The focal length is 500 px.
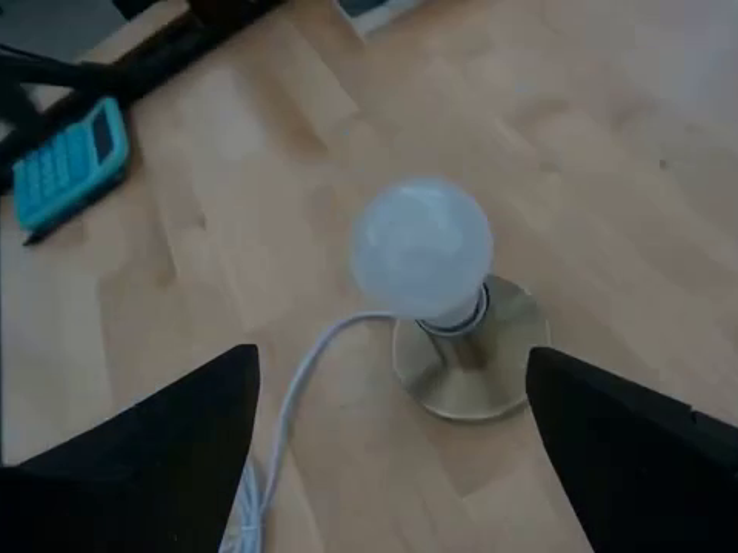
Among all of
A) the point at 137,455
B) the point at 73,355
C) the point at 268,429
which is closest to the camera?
the point at 137,455

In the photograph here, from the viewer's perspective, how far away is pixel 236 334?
39.6 centimetres

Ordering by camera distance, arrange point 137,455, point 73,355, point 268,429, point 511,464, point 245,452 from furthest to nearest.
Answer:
point 73,355 > point 268,429 > point 511,464 > point 245,452 > point 137,455

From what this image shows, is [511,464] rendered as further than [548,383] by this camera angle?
Yes

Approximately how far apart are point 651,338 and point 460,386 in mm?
115

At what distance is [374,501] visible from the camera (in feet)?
1.008

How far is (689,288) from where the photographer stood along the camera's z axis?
1.013 ft

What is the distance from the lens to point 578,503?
0.089 metres

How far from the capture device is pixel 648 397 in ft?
0.269

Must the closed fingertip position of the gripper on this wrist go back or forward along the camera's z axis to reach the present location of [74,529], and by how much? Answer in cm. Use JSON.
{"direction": "back", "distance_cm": 6.4}

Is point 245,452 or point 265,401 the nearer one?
point 245,452

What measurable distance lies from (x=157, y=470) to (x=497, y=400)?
274 mm

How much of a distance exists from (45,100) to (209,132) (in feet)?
0.906

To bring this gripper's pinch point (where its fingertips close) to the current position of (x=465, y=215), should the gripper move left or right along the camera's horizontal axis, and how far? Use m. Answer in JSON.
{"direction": "right", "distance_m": 0.034}

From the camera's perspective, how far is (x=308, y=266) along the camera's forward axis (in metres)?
0.401

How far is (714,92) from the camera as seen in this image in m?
0.353

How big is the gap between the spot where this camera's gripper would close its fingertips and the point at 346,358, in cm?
25.0

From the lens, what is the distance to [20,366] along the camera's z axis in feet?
1.518

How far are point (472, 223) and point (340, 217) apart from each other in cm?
21.7

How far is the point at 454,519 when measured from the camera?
28.9cm

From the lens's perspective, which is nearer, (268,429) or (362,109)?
(268,429)

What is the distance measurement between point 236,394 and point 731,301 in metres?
0.314

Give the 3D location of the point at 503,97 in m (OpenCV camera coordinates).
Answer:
(0.108, -0.144, 0.408)

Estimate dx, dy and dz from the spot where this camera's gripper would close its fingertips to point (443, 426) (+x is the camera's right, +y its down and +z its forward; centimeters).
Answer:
(4.2, 7.5, 20.6)

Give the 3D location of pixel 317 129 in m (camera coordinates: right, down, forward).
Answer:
(-0.049, -0.138, 0.466)

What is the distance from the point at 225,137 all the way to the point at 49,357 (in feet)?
0.899

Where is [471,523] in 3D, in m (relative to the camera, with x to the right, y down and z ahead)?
(0.058, 0.141, 0.286)
